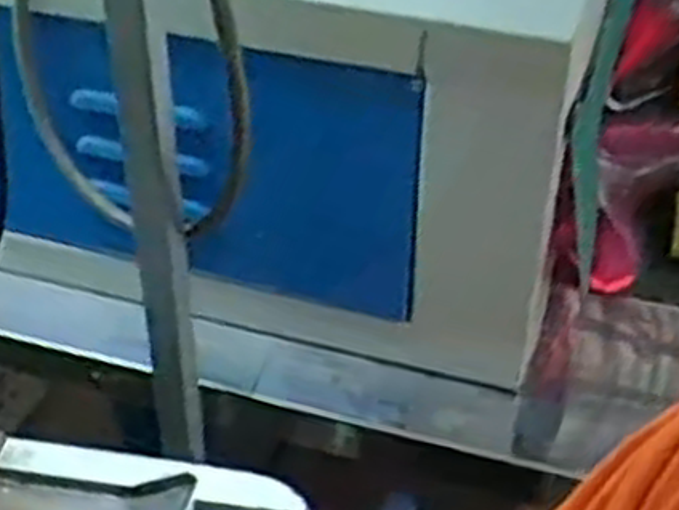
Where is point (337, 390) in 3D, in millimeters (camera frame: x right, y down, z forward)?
(-2, 120, 1043)

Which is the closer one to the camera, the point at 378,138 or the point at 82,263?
the point at 378,138

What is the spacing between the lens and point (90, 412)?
1088 millimetres

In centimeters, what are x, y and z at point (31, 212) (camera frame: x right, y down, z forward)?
(-28.7, -4.0, 108.9)

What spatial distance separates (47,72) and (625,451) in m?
0.713

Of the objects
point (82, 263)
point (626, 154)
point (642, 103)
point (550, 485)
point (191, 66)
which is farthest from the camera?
point (642, 103)

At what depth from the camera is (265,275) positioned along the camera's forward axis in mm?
1046

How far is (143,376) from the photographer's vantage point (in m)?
1.059

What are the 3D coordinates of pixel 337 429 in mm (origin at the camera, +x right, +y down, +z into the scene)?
(-2, 153, 1037)

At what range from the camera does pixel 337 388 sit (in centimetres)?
104.5

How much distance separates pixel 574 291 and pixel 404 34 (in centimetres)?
39.8

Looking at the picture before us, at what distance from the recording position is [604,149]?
122.4 cm

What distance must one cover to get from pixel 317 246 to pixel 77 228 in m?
0.232

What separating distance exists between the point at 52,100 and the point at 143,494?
358 millimetres

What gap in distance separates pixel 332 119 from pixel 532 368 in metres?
0.299

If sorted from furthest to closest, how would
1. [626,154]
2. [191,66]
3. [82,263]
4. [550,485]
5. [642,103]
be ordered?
1. [642,103]
2. [626,154]
3. [82,263]
4. [550,485]
5. [191,66]

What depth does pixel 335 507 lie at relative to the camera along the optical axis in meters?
1.180

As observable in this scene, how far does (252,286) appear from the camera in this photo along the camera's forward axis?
3.452ft

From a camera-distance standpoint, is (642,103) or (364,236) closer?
(364,236)

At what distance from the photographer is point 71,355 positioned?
1071 millimetres

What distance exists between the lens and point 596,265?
1.131m

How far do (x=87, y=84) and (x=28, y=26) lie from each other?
66 millimetres
